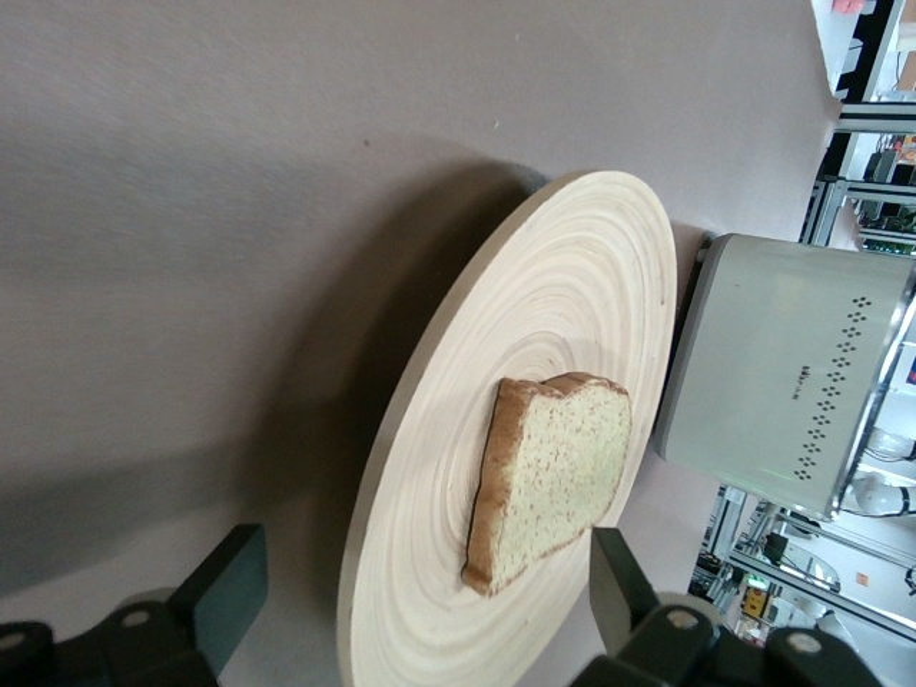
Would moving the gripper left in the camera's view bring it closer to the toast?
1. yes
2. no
2

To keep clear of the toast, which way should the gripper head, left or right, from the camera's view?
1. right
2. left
2

